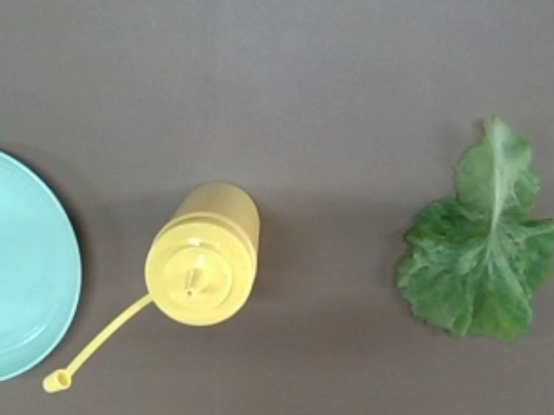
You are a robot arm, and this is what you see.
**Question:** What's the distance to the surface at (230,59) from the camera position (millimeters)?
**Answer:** 537 mm

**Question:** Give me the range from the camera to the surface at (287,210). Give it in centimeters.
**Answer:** 55.5 cm

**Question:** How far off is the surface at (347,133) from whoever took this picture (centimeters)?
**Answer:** 54.5 cm

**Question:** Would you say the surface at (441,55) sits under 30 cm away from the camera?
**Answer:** no

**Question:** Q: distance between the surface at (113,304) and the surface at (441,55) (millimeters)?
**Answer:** 324 mm

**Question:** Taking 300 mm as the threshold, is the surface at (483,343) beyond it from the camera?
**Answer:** yes

